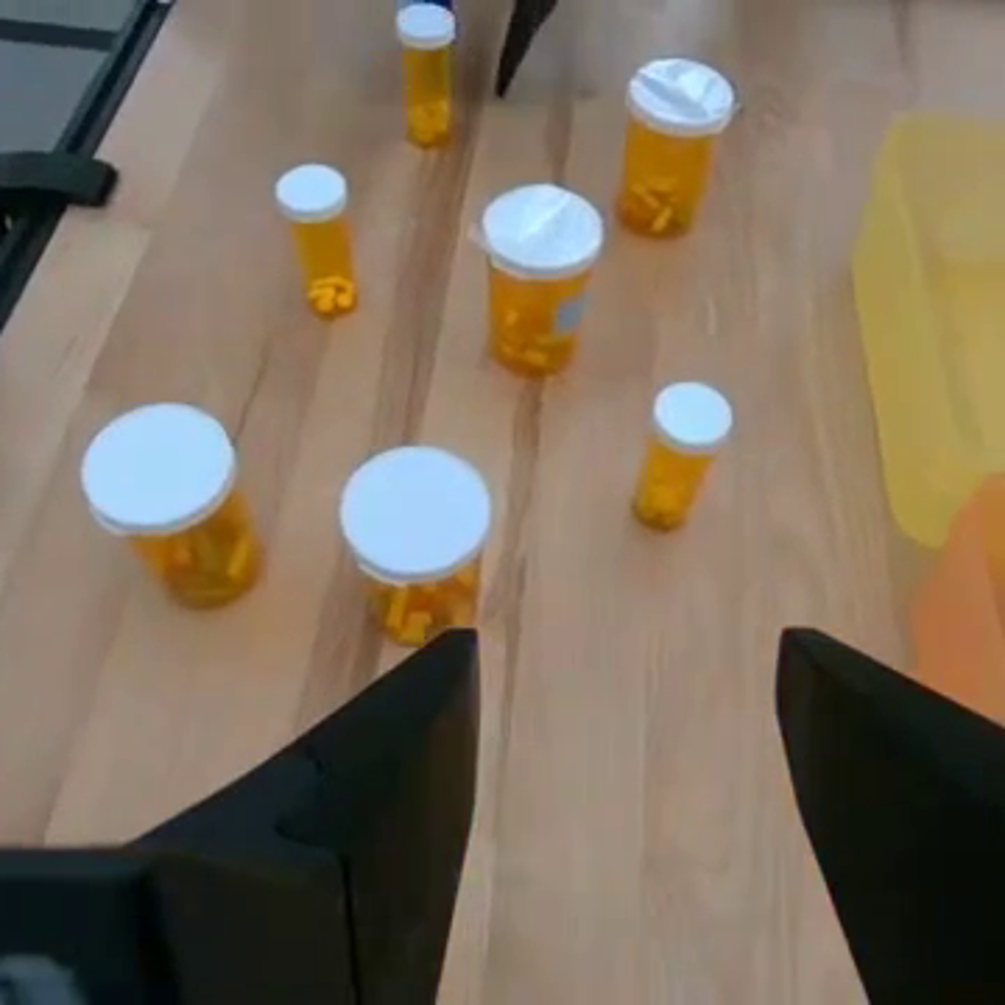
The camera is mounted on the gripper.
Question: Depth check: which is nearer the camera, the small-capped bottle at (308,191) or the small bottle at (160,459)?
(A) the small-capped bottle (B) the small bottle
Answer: B

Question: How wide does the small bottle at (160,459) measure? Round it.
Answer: 4 centimeters

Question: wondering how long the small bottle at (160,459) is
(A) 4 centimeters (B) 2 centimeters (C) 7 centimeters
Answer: C

